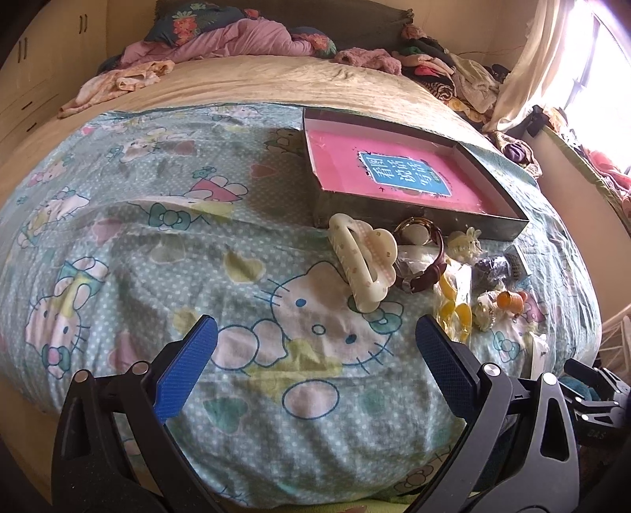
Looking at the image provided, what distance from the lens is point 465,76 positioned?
1.16 meters

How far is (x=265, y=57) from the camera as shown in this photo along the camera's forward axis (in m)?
0.94

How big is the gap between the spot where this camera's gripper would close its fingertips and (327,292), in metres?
0.04

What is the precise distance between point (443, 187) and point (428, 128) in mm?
322

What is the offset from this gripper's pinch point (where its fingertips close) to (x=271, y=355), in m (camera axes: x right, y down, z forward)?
(-0.027, 0.031, 0.011)

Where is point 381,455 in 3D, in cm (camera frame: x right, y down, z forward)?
(4.4, 13.6, 11.5)

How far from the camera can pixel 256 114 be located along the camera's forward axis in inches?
14.47

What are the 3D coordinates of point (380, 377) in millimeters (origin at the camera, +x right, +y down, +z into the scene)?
(44, 84, 143)

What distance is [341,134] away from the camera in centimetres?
34.9

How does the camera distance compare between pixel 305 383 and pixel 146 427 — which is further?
pixel 305 383

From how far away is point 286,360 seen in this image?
14.2cm

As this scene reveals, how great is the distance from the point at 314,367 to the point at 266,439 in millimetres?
57

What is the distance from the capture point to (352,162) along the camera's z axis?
0.29 meters

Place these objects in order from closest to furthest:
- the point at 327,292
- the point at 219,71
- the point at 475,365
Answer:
1. the point at 475,365
2. the point at 327,292
3. the point at 219,71

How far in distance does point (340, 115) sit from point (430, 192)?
0.18m

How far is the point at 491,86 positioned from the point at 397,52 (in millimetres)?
792

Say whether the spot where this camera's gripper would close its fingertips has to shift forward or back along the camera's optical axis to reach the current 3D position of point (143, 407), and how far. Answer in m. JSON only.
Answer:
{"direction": "back", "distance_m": 0.086}

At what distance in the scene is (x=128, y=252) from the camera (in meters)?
0.16

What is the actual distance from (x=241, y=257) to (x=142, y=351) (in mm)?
103

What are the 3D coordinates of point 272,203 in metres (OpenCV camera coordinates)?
(-0.041, -0.046, 0.224)

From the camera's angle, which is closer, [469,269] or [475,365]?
[475,365]

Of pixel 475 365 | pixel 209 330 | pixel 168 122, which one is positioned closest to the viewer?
pixel 475 365

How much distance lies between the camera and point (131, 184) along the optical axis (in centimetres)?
21.9

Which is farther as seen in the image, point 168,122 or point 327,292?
point 168,122

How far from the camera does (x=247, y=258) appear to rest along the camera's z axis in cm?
17.7

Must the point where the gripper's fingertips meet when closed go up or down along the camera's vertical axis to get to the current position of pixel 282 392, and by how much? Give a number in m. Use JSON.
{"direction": "down", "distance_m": 0.050}

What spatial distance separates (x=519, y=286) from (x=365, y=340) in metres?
0.23
